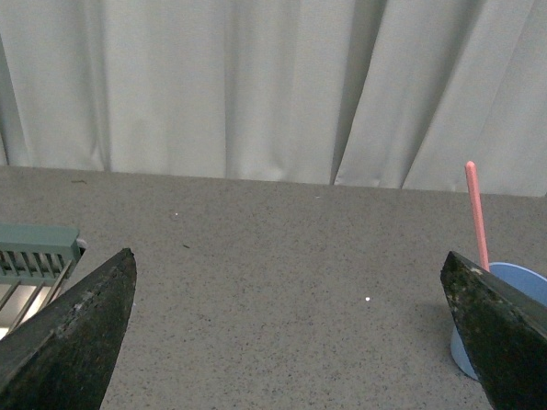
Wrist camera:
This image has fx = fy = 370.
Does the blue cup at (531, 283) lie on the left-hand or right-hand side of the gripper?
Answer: right
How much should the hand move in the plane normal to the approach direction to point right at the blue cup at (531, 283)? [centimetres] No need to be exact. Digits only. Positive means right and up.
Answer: 26, -18
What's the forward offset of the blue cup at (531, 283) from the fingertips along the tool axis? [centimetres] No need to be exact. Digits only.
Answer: 18
